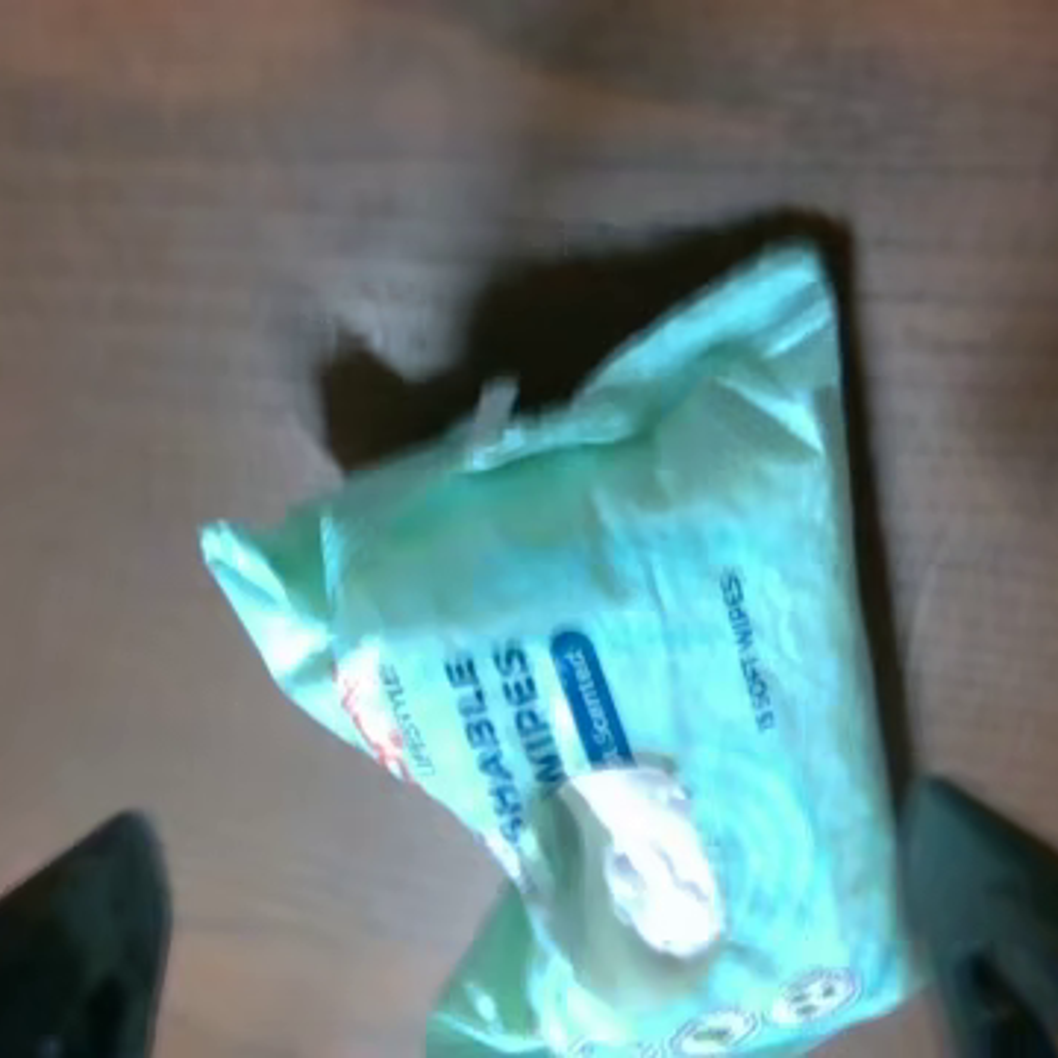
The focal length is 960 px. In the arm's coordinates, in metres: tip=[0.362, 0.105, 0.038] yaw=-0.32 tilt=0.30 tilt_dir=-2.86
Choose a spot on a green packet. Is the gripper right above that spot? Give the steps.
Green packet: at (551, 612)
Where the gripper would land: (544, 760)
Offset right in the picture ≈ -0.001 m
Offset up in the picture ≈ 0.016 m
Picture right, in the arm's axes = (cos(yaw), sin(yaw)) = (cos(-0.32), sin(-0.32)) = (0.949, -0.315)
Picture up, in the arm's axes = (-sin(yaw), cos(yaw)) = (0.315, 0.949)
Move = offset right × picture right + offset up × picture up = -0.001 × (0.949, -0.315) + 0.016 × (0.315, 0.949) = (0.004, 0.015) m
Goal = tip + move = (0.362, 0.105) + (0.004, 0.015) = (0.366, 0.120) m
Distance to move = √(0.004² + 0.015²) = 0.016 m
Lined up (within 0.02 m)? 0.016 < 0.02, so yes
